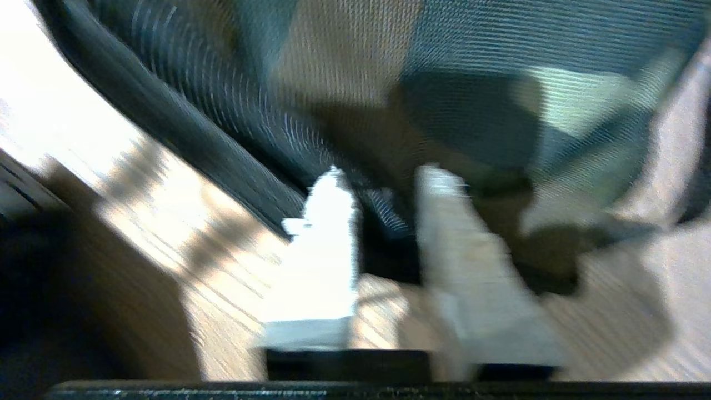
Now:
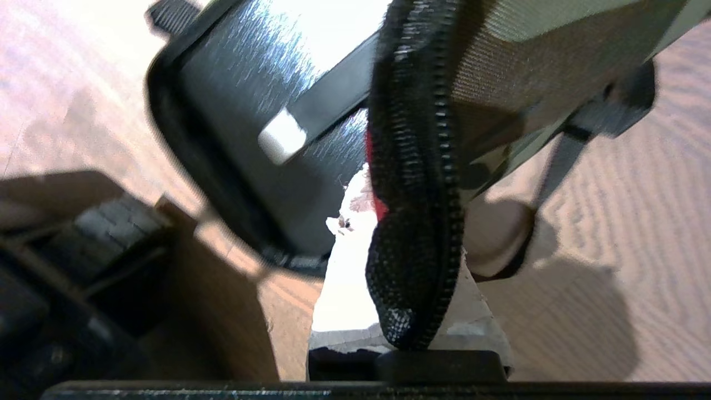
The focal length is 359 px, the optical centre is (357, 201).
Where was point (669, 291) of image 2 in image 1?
out of view
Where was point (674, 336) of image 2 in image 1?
out of view
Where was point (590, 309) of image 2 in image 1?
[614, 344]
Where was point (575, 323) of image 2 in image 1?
[592, 360]
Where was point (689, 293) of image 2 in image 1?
out of view
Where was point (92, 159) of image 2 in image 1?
out of view
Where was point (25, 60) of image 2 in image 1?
out of view
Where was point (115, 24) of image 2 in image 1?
out of view
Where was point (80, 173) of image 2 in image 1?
out of view
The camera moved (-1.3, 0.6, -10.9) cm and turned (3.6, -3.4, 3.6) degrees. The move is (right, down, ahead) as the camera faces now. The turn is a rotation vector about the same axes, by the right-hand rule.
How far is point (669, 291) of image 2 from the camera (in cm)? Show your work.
Same point in image 1: out of view, so can't triangulate
Depth by eye: about 36.3 cm
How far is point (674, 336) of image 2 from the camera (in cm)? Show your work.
Same point in image 1: out of view, so can't triangulate
Depth by eye: about 37.1 cm
